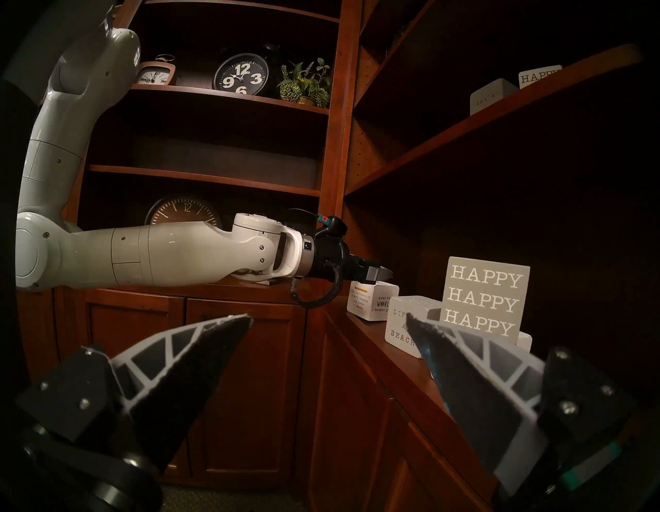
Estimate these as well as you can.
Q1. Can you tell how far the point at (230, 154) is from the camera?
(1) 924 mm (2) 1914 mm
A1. 1

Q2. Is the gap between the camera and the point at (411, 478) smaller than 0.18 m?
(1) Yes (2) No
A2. 2

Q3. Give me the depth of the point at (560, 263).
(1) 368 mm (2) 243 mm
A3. 1

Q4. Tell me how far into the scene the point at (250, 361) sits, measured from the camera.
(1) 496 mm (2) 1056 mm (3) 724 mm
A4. 3

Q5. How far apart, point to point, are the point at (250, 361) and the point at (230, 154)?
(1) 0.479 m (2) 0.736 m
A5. 2

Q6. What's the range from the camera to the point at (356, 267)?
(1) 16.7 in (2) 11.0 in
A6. 1

